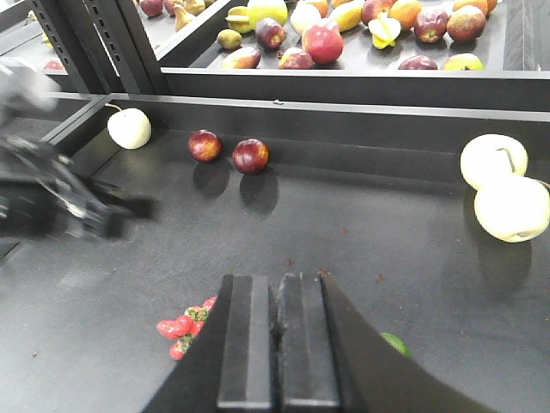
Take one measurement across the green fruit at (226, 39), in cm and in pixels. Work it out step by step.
Actual size ≈ 7.1 cm
Endpoints: (216, 39), (241, 39)
Size in the image = 241 − 216 = 25 px
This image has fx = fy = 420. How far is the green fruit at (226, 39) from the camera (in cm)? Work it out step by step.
Distance from the camera = focal length × actual size ÷ size in the image = 420 × 7.1 ÷ 25 = 119.3 cm
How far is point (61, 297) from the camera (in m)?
0.626
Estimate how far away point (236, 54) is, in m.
1.024
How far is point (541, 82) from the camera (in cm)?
68.1
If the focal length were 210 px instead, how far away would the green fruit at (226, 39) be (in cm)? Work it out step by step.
Distance from the camera = focal length × actual size ÷ size in the image = 210 × 7.1 ÷ 25 = 59.6 cm
